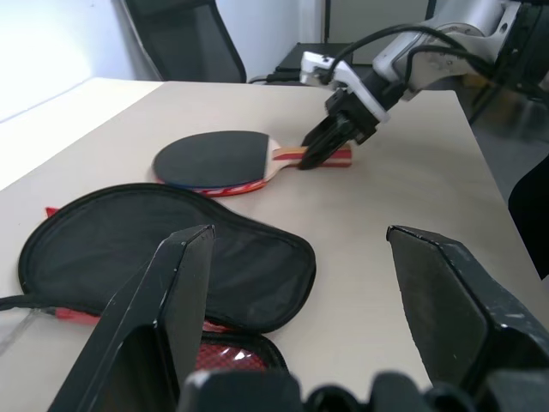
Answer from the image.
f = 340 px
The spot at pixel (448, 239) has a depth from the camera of 3.2 in.
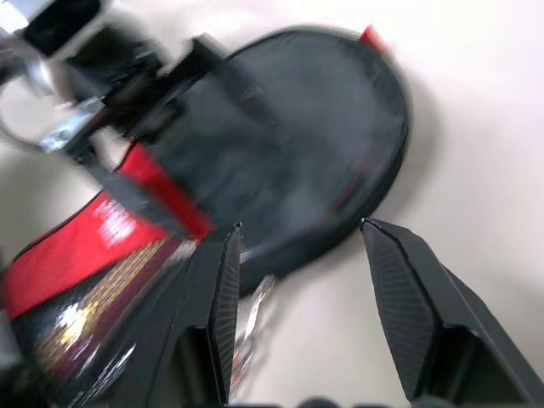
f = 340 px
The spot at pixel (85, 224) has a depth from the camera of 8.0 in.
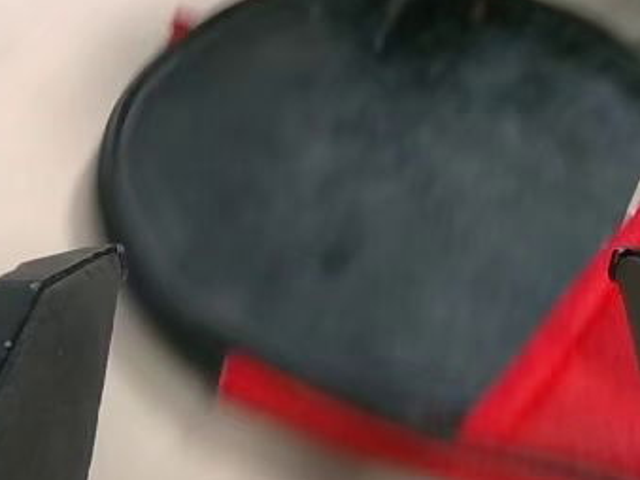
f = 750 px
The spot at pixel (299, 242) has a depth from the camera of 9.3 in.
